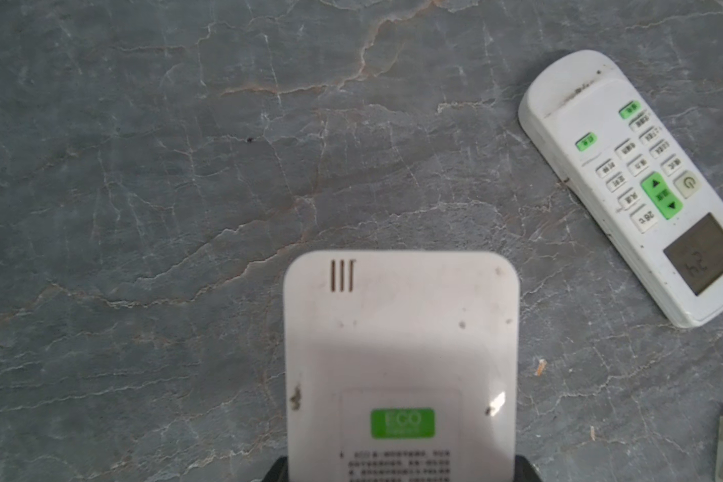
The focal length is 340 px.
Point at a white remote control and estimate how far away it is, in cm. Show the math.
Pixel: (611, 151)
Endpoints: (596, 219), (684, 151)
Span in the image = sqrt((684 - 596)**2 + (219 - 151)**2) = 111 px
Actual span ~ 5.8 cm
Distance from the camera = focal length * actual span / span in the image = 340 * 5.8 / 111 = 17.8 cm
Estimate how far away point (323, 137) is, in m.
0.19
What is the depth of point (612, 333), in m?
0.18
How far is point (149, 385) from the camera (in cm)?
16.9
